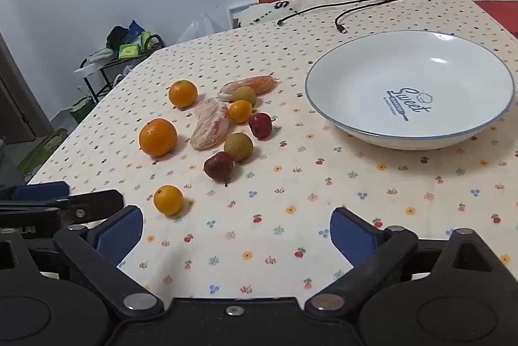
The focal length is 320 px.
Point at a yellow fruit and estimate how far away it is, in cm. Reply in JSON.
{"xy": [167, 197], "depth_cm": 25.9}
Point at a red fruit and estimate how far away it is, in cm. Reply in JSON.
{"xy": [260, 121], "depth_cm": 30.7}
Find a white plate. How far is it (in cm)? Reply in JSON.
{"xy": [402, 88], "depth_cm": 29.7}
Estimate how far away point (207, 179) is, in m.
0.291
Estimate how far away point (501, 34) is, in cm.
32.2
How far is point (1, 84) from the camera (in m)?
2.343
